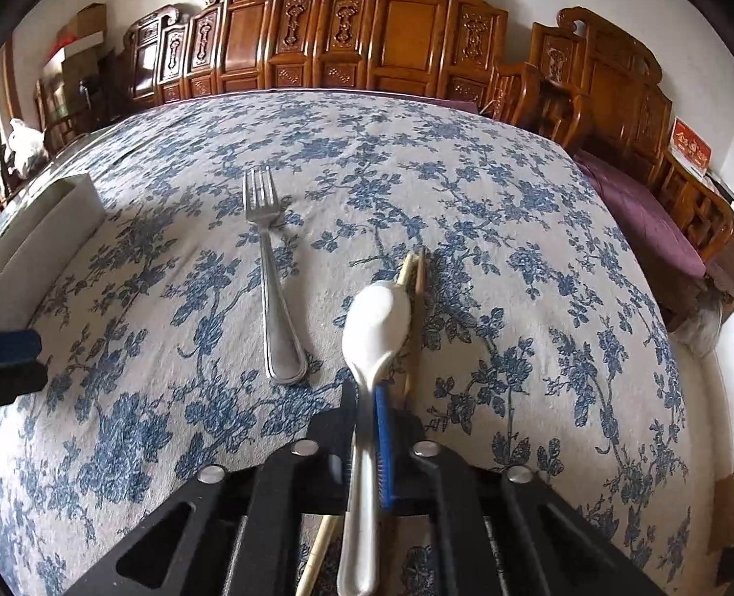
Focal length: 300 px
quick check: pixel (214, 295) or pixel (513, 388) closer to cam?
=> pixel (513, 388)
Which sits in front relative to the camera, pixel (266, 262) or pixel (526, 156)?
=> pixel (266, 262)
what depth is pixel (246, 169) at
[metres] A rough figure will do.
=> 0.26m
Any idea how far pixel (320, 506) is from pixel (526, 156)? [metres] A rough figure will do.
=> 0.44m
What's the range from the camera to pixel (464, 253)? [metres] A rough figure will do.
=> 0.19m
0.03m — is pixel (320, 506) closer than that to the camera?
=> no
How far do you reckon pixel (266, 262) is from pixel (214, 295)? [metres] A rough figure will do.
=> 0.04m
